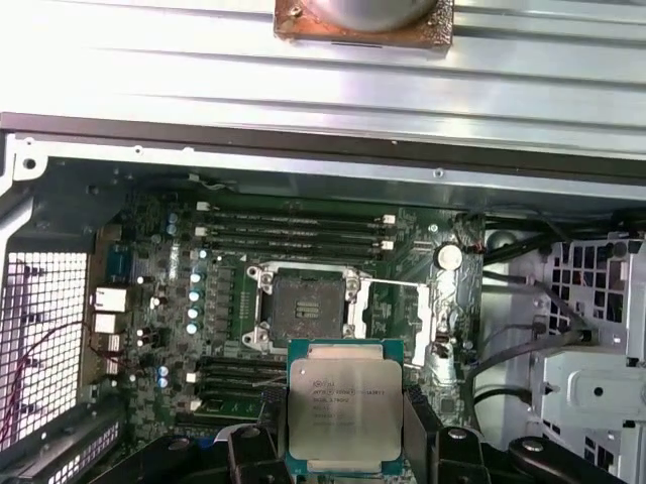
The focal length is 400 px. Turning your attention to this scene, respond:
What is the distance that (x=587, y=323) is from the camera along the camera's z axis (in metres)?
0.291

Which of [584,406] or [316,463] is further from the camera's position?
[584,406]

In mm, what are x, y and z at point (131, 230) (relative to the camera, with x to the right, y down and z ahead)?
(-156, -13, 329)

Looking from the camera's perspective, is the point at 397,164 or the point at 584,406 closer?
the point at 397,164

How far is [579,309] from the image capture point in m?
0.302

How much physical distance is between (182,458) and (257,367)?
0.772ft

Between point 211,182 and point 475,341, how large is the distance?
248mm

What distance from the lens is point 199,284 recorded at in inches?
12.92

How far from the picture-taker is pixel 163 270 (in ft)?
1.079

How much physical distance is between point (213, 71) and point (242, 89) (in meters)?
0.031

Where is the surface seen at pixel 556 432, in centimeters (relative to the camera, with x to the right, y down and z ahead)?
(19.0, 15.0, 31.9)

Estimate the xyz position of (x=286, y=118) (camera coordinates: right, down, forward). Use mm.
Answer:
(-31, -113, 353)

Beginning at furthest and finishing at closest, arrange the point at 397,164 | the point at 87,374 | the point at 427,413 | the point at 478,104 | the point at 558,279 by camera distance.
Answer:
1. the point at 478,104
2. the point at 558,279
3. the point at 87,374
4. the point at 397,164
5. the point at 427,413

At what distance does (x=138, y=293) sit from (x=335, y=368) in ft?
0.764

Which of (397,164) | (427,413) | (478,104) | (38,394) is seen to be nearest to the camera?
(427,413)

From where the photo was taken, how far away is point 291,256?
0.329 m

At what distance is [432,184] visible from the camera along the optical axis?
0.605 ft

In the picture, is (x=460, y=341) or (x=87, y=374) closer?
(x=87, y=374)

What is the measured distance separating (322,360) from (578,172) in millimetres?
146

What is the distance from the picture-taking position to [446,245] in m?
0.330

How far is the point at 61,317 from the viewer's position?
26.5 cm

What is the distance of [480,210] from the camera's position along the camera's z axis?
0.325 m

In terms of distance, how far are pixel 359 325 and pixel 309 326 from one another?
41mm
